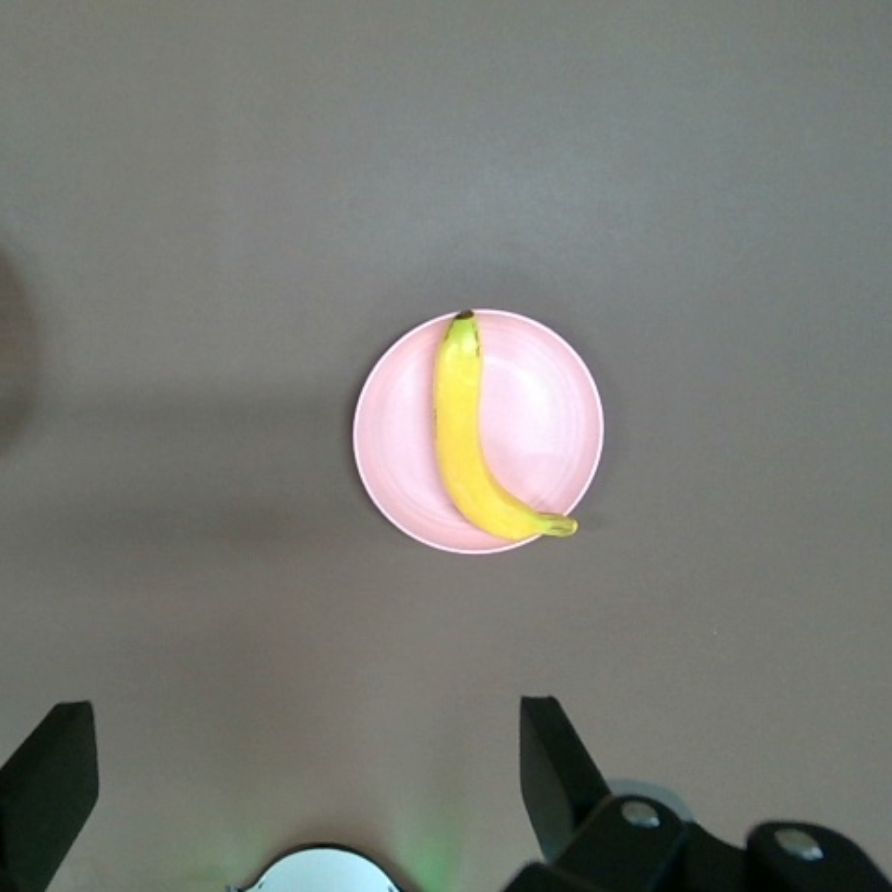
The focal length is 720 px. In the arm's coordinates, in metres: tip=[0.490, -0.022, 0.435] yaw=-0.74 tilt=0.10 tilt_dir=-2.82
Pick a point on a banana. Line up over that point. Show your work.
Banana: pixel (485, 502)
Going straight down, the gripper lands at: (363, 413)
Gap right in the image ≈ 0.098 m
Gap up in the image ≈ -0.072 m
Image right, in the arm's axes = (cos(yaw), sin(yaw)) = (cos(-0.74), sin(-0.74)) = (0.738, -0.674)
Image up, in the arm's axes = (-sin(yaw), cos(yaw)) = (0.674, 0.738)
Move = gap right · image right + gap up · image up = 0.098 · (0.738, -0.674) + (-0.072) · (0.674, 0.738) = (0.024, -0.119) m
New position = tip + move = (0.490, -0.022) + (0.024, -0.119) = (0.514, -0.141) m
Distance to move = √(0.024² + (-0.119)²) = 0.121 m
Lined up already (within 0.02 m)? 0.121 ≥ 0.02, so no
